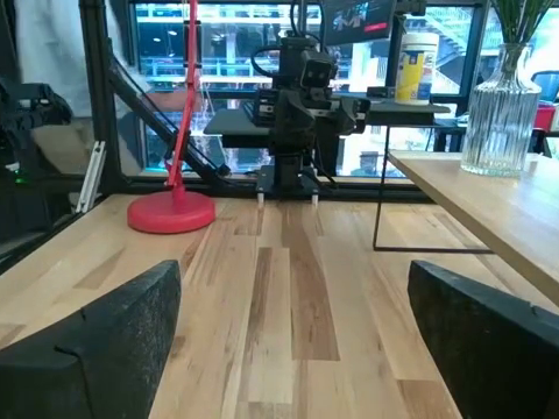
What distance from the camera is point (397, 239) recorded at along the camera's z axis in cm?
59.4

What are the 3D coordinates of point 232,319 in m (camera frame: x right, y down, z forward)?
(-0.049, 0.114, 0.389)

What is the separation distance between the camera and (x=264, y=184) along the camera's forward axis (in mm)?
763

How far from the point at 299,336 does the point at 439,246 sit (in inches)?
12.23

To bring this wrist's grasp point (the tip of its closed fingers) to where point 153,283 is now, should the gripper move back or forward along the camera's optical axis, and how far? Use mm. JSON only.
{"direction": "back", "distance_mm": 23}

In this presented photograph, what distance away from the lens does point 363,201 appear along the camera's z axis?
75.2 cm

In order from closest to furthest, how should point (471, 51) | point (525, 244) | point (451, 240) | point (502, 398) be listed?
point (502, 398), point (525, 244), point (451, 240), point (471, 51)

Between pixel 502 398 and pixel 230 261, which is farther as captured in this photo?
pixel 230 261

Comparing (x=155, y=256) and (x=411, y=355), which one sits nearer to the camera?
(x=411, y=355)

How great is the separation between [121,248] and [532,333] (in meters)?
0.533

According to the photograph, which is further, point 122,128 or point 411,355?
point 122,128

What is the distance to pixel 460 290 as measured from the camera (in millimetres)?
86

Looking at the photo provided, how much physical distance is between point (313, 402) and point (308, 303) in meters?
0.134

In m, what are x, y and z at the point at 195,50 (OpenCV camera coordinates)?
(-0.149, -0.279, 0.657)

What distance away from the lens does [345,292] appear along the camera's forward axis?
1.461ft

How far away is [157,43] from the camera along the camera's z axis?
3.317 m

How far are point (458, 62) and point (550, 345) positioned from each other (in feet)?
12.515

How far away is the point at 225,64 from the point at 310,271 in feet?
11.338

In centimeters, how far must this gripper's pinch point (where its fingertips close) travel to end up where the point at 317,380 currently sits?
24.5

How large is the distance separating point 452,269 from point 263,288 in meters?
0.254

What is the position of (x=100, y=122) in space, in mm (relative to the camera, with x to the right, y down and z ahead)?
(-346, -168, 716)

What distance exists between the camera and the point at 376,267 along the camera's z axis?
0.506 metres

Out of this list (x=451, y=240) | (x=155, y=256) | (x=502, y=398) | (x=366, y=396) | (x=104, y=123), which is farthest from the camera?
(x=104, y=123)

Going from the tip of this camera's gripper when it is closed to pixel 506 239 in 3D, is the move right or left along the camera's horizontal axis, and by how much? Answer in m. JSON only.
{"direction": "right", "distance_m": 0.140}

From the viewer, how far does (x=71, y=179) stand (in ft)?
2.599

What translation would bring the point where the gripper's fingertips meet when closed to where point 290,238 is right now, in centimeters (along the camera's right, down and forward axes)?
(1.0, 2.5, 47.4)

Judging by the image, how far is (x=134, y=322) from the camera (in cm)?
7.4
